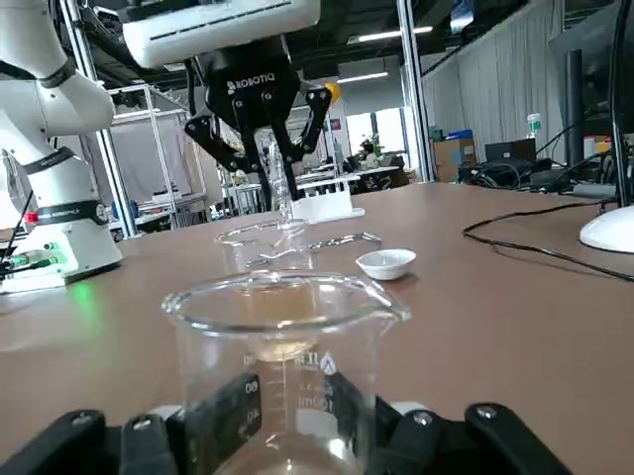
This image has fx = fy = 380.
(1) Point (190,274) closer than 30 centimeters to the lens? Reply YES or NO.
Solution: NO.
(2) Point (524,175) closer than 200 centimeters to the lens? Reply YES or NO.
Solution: YES.
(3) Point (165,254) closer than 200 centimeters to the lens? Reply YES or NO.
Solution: YES.
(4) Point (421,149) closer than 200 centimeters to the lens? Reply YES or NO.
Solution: YES.
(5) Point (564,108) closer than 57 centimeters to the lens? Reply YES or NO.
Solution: NO.
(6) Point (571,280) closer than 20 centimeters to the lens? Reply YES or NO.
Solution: NO.
